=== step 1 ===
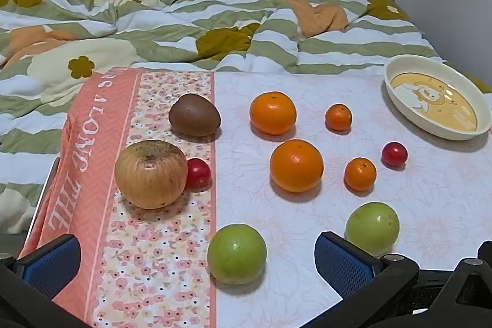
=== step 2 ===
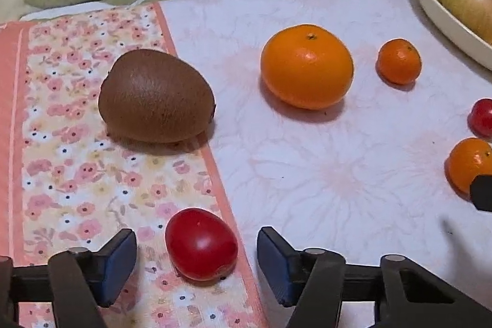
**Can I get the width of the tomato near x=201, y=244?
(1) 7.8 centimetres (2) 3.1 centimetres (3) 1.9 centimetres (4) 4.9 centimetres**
2

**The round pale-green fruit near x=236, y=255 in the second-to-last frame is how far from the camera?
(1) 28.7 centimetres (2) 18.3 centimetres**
1

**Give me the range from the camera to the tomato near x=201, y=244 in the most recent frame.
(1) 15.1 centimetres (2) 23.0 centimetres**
1

